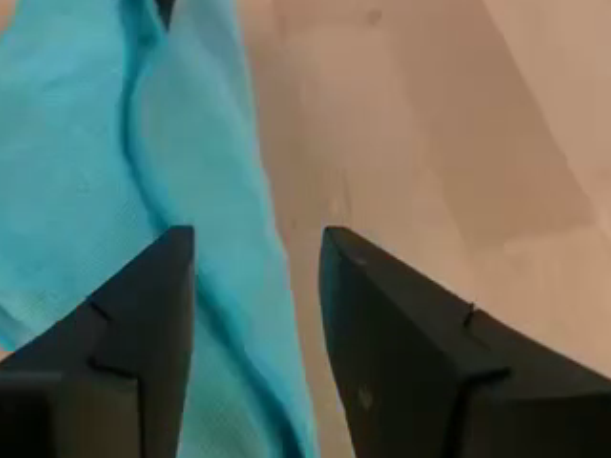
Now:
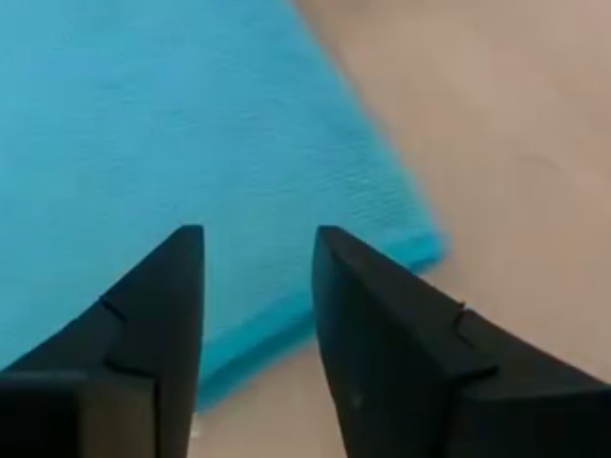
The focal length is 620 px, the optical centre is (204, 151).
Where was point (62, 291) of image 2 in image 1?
hidden
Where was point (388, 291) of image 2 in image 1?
on the gripper
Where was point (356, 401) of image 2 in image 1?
on the gripper
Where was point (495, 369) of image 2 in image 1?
on the gripper
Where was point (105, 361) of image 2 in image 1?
on the gripper
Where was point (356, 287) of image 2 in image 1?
on the gripper
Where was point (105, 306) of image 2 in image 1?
on the gripper
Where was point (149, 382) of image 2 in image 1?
on the gripper
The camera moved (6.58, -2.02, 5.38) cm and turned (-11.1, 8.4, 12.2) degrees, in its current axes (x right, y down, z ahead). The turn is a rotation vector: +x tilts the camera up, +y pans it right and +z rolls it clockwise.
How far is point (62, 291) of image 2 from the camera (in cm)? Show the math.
Same point in image 1: hidden, so can't triangulate
Depth: about 18.2 cm
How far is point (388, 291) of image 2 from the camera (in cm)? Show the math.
Same point in image 1: it moves with the camera, so can't triangulate
Depth: about 7.8 cm
